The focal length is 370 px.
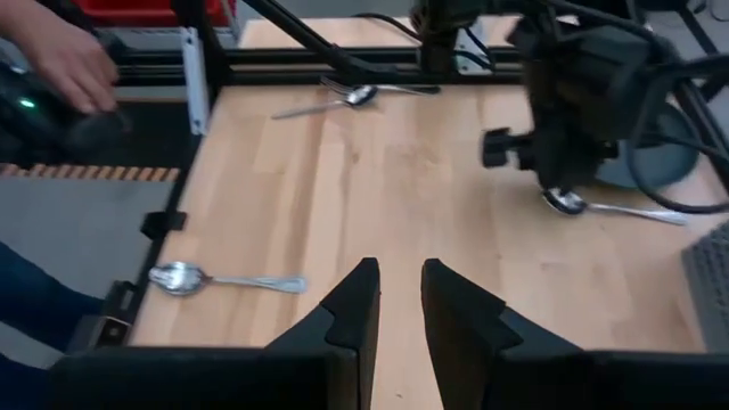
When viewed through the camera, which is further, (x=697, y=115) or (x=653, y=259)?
(x=697, y=115)

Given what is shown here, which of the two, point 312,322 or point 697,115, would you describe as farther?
point 697,115

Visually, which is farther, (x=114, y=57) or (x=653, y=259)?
(x=114, y=57)

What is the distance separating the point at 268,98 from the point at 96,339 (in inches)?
16.13

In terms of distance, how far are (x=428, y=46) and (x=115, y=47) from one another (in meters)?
0.557

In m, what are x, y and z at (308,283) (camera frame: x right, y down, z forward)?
(-0.069, 0.090, 0.435)

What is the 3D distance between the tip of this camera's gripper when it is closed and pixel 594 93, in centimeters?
27.0

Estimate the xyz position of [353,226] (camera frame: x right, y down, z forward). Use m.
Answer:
(-0.017, 0.025, 0.472)

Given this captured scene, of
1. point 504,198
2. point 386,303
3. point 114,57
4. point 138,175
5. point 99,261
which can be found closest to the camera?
point 386,303

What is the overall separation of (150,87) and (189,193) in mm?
254

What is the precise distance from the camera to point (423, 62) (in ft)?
1.890

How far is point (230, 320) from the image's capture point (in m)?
0.417

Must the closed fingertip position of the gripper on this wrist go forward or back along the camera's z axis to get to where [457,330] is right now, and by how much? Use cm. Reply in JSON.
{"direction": "back", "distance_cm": 3.4}

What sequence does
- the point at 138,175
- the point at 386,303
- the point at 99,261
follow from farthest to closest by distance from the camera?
the point at 138,175
the point at 99,261
the point at 386,303

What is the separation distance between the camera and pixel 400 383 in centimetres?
37.3

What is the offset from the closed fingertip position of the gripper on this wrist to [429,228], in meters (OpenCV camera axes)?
(0.069, 0.009, 0.354)

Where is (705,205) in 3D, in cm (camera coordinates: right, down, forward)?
(42.5, -0.1, 45.5)

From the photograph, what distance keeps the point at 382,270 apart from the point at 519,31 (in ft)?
0.941

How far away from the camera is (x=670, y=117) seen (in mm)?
505

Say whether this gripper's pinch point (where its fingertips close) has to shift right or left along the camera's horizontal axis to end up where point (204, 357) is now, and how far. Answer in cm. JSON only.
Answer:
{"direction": "left", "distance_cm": 2.5}

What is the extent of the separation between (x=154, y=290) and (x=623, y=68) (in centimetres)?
52.1

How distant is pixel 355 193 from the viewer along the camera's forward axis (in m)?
0.498

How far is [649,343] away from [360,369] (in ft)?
1.482

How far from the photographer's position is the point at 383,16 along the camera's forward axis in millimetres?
682

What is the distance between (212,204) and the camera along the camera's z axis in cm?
50.2

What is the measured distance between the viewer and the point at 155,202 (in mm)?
1511

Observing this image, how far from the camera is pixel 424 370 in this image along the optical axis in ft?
1.238
